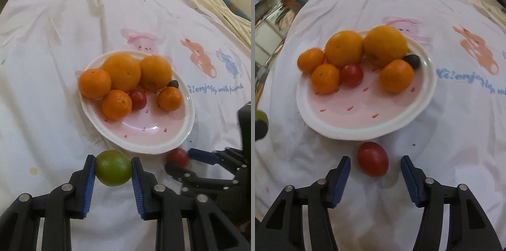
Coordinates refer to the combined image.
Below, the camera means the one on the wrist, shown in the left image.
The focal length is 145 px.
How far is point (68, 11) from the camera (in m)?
0.278
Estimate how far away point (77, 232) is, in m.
0.138
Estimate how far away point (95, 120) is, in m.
0.190
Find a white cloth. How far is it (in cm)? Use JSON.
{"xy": [37, 105], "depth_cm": 18.3}
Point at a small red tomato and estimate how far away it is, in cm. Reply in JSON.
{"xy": [138, 100], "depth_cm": 21.6}
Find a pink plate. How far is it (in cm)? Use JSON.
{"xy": [163, 147], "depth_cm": 19.4}
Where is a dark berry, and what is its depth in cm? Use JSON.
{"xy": [174, 83], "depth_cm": 23.7}
